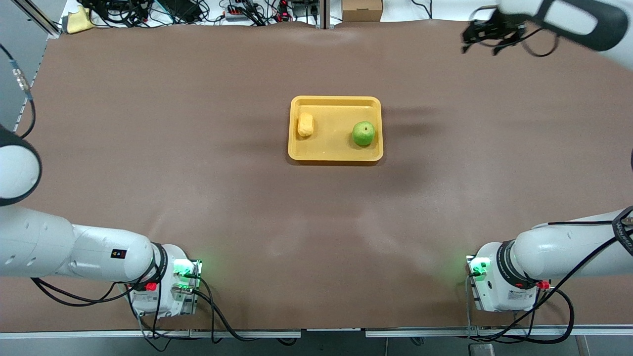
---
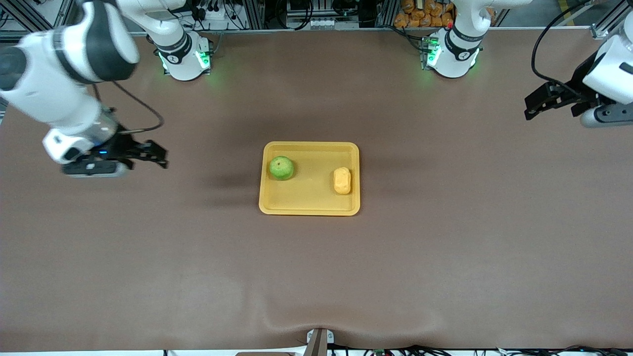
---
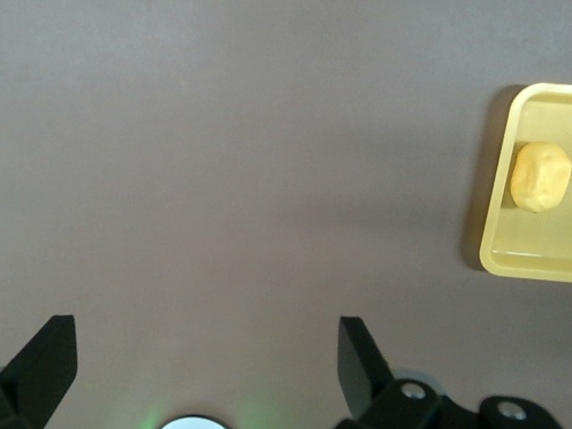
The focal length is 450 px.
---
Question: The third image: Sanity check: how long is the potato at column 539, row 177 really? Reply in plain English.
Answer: close to 0.089 meters

